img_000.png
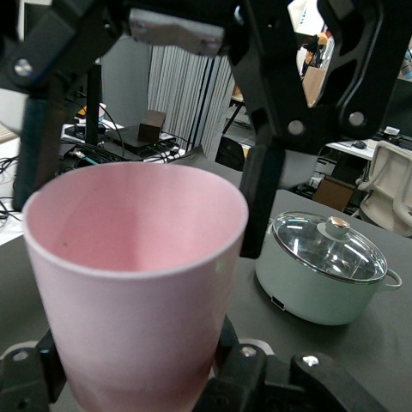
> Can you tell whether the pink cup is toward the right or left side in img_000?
left
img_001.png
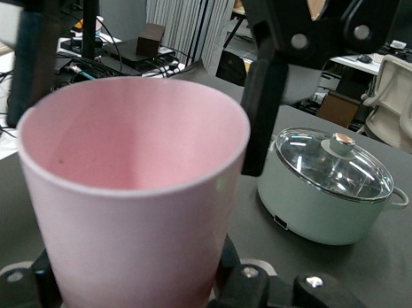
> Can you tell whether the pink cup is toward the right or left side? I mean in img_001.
left
